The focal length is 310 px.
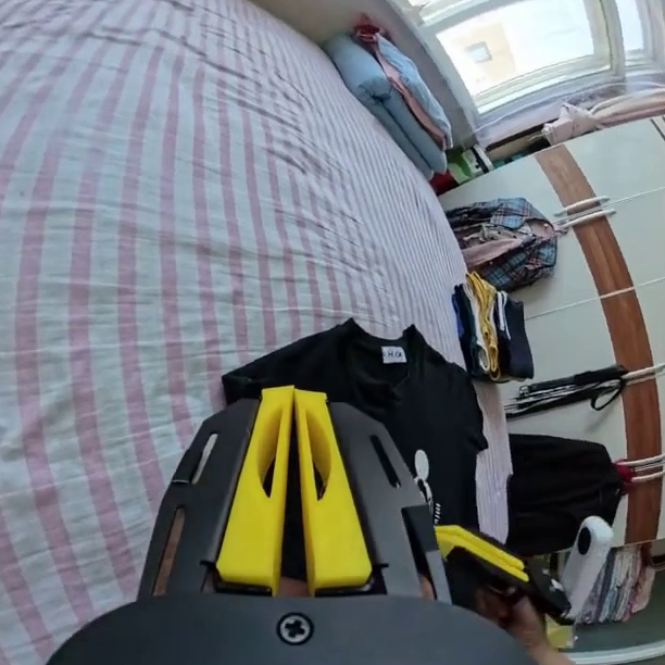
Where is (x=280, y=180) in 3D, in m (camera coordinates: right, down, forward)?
(-0.056, -0.185, 0.350)

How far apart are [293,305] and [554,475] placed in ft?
5.228

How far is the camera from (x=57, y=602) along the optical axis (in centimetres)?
7.1

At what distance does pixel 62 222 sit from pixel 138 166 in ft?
0.284

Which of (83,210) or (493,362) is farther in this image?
(493,362)

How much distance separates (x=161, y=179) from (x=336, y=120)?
522 millimetres

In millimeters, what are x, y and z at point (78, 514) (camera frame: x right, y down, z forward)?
(-134, 92, 105)

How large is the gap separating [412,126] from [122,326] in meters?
1.191

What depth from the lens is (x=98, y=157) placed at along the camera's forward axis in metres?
0.173

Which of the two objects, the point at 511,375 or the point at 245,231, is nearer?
the point at 245,231

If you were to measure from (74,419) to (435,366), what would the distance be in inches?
21.19

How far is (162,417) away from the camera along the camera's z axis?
16.9 centimetres

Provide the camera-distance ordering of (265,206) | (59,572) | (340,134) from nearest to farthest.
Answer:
(59,572) → (265,206) → (340,134)

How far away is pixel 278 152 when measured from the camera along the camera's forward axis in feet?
1.204

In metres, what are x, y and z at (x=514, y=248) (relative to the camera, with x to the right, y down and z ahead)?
(0.878, -0.430, 1.349)

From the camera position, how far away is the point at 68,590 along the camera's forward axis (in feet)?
0.263

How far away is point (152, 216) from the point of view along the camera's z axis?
0.665 feet

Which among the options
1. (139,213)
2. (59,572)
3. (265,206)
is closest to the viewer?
(59,572)

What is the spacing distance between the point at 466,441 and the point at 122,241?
0.641 m

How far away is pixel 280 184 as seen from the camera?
0.348 m

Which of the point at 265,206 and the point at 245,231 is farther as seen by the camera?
the point at 265,206

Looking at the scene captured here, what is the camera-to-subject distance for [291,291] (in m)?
0.308

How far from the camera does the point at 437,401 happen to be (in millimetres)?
506
